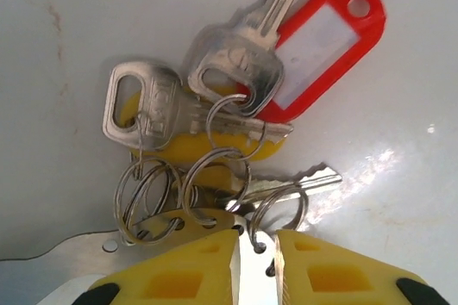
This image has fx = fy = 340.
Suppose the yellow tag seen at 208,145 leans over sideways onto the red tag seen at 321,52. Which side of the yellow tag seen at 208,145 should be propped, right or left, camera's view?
right
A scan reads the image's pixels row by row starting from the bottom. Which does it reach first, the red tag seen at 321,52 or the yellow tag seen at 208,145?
the yellow tag
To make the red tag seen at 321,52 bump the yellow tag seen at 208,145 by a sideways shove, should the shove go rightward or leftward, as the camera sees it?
leftward
